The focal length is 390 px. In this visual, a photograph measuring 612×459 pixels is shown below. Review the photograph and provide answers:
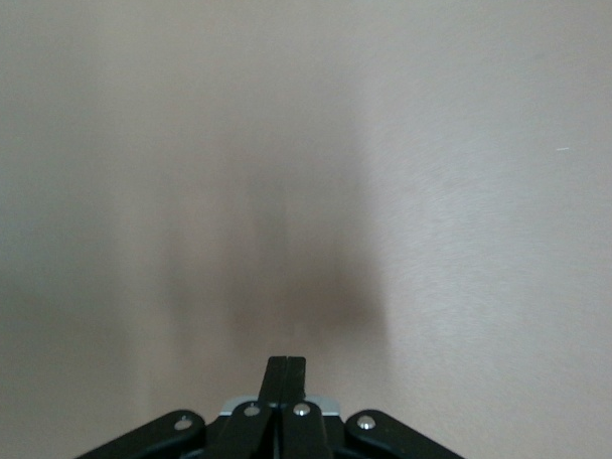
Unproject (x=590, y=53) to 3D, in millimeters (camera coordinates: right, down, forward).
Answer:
(129, -79, 174)

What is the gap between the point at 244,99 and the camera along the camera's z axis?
19.6 centimetres

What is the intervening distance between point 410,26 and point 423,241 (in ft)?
0.335

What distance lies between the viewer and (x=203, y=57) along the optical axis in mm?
198

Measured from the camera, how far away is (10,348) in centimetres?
21.7

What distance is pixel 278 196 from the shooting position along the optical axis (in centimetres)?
19.5

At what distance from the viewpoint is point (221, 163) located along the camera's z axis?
19.8cm

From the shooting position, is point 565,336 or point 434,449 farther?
point 565,336

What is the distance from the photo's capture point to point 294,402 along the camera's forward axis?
12.1 cm

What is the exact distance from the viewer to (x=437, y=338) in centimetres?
18.7

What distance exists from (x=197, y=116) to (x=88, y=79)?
0.065 meters

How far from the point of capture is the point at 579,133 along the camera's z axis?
0.176m

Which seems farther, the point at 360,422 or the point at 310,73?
the point at 310,73

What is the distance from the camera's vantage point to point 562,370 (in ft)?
0.589

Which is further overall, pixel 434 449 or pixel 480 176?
pixel 480 176

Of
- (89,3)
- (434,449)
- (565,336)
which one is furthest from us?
(89,3)

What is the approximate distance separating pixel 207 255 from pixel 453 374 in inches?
5.32

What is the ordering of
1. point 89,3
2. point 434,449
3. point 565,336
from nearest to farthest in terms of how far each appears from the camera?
point 434,449 → point 565,336 → point 89,3

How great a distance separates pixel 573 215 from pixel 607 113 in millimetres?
48

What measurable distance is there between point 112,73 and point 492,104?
192 mm

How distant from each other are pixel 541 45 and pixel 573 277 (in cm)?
10.8

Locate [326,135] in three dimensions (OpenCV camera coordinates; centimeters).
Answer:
(1.0, -4.6, 19.1)

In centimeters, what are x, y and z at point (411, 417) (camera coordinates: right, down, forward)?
(5.2, 9.2, 19.0)
